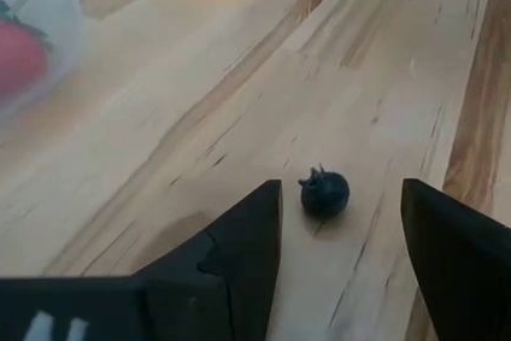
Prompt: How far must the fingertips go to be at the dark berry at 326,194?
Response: The fingertips are 0.3in from the dark berry at 326,194.

